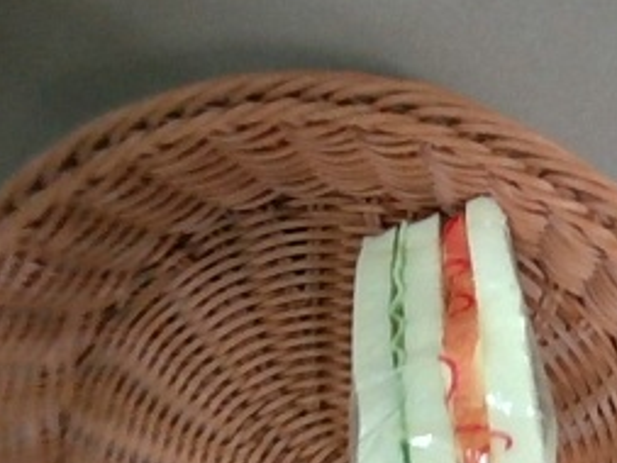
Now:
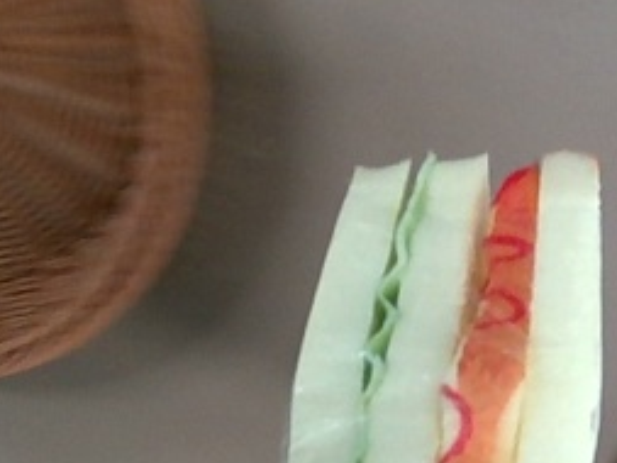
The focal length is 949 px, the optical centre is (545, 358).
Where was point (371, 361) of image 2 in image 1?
moved
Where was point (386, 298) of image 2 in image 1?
moved
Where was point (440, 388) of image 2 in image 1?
moved
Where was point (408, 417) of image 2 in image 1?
moved
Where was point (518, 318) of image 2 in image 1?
moved
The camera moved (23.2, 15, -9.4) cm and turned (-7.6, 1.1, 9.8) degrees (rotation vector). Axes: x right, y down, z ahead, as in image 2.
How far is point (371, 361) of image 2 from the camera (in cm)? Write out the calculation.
Same point in image 1: it moved, so can't triangulate
Estimated depth ~ 13.2 cm
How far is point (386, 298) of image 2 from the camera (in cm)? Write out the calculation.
Same point in image 1: it moved, so can't triangulate
Estimated depth ~ 13.8 cm
